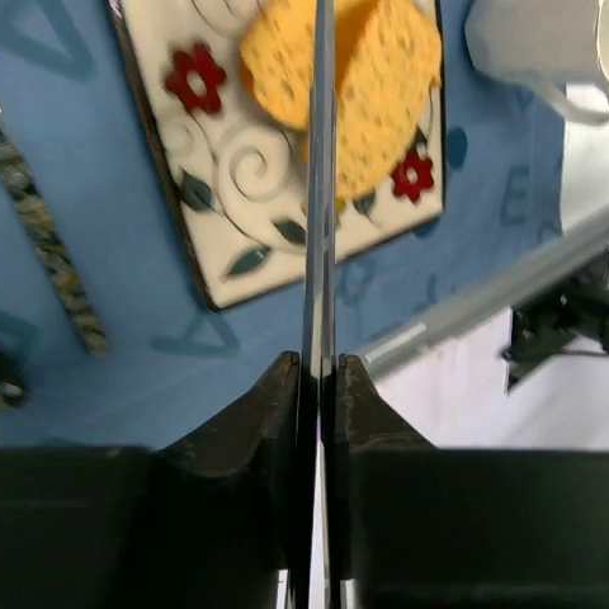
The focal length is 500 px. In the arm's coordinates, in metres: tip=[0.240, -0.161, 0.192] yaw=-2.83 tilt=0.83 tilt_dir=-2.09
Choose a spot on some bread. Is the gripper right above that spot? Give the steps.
Bread: pixel (387, 43)
Where the gripper would land: (133, 251)
Error right in the image ≈ 0.129 m
Error up in the image ≈ 0.108 m
Image right, in the arm's axes = (cos(yaw), sin(yaw)) = (cos(-2.83), sin(-2.83)) = (-0.952, -0.307)
Image up, in the arm's axes = (-sin(yaw), cos(yaw)) = (0.307, -0.952)
Move = error right · image right + error up · image up = 0.129 · (-0.952, -0.307) + 0.108 · (0.307, -0.952) = (-0.090, -0.142) m
Target = tip + move = (0.240, -0.161) + (-0.090, -0.142) = (0.150, -0.303) m
Distance to move = √((-0.090)² + (-0.142)²) = 0.168 m
Lined up (within 0.02 m)? 0.168 ≥ 0.02, so no
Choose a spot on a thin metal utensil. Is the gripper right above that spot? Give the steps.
Thin metal utensil: pixel (51, 246)
Where the gripper would land: (133, 251)
Error right in the image ≈ -0.041 m
Error up in the image ≈ 0.010 m
Image right, in the arm's axes = (cos(yaw), sin(yaw)) = (cos(-2.83), sin(-2.83)) = (-0.952, -0.307)
Image up, in the arm's axes = (-sin(yaw), cos(yaw)) = (0.307, -0.952)
Move = error right · image right + error up · image up = -0.041 · (-0.952, -0.307) + 0.010 · (0.307, -0.952) = (0.042, 0.003) m
Target = tip + move = (0.240, -0.161) + (0.042, 0.003) = (0.282, -0.158) m
Distance to move = √(0.042² + 0.003²) = 0.042 m
Lined up (within 0.02 m)? 0.042 ≥ 0.02, so no
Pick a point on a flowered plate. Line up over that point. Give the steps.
Flowered plate: pixel (231, 168)
Where the gripper would land: (133, 251)
Error right in the image ≈ 0.060 m
Error up in the image ≈ 0.043 m
Image right, in the arm's axes = (cos(yaw), sin(yaw)) = (cos(-2.83), sin(-2.83)) = (-0.952, -0.307)
Image up, in the arm's axes = (-sin(yaw), cos(yaw)) = (0.307, -0.952)
Move = error right · image right + error up · image up = 0.060 · (-0.952, -0.307) + 0.043 · (0.307, -0.952) = (-0.044, -0.059) m
Target = tip + move = (0.240, -0.161) + (-0.044, -0.059) = (0.196, -0.220) m
Distance to move = √((-0.044)² + (-0.059)²) = 0.074 m
Lined up before the move (within 0.02 m)? 0.074 ≥ 0.02, so no
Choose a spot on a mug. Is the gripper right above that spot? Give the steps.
Mug: pixel (542, 45)
Where the gripper would land: (133, 251)
Error right in the image ≈ 0.258 m
Error up in the image ≈ 0.116 m
Image right, in the arm's axes = (cos(yaw), sin(yaw)) = (cos(-2.83), sin(-2.83)) = (-0.952, -0.307)
Image up, in the arm's axes = (-sin(yaw), cos(yaw)) = (0.307, -0.952)
Move = error right · image right + error up · image up = 0.258 · (-0.952, -0.307) + 0.116 · (0.307, -0.952) = (-0.210, -0.190) m
Target = tip + move = (0.240, -0.161) + (-0.210, -0.190) = (0.030, -0.351) m
Distance to move = √((-0.210)² + (-0.190)²) = 0.283 m
Lined up (within 0.02 m)? 0.283 ≥ 0.02, so no
